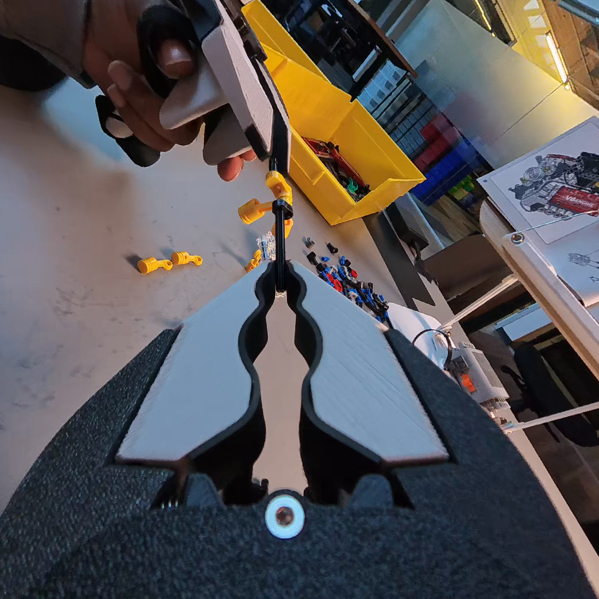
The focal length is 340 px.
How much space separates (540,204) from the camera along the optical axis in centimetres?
36.9

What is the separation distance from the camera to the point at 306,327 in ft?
0.33

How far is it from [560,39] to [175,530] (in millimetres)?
5946

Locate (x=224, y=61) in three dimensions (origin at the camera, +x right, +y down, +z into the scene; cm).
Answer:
(-3.6, -11.3, 15.9)

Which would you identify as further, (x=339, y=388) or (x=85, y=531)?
(x=339, y=388)

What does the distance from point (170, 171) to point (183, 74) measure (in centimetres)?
14.3

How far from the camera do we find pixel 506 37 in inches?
176.87

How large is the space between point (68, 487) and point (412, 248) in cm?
72.3

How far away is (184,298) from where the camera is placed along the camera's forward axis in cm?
23.7

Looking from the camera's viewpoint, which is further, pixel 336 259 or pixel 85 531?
pixel 336 259

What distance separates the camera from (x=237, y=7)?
0.23 m

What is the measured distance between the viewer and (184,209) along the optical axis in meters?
0.29

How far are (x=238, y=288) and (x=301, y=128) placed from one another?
56.8cm

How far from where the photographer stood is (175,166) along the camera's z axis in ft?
1.05

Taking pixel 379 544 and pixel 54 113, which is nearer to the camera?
pixel 379 544

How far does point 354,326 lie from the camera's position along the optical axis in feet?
0.33

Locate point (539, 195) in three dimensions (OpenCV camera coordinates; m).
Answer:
(0.254, -0.111, 0.373)
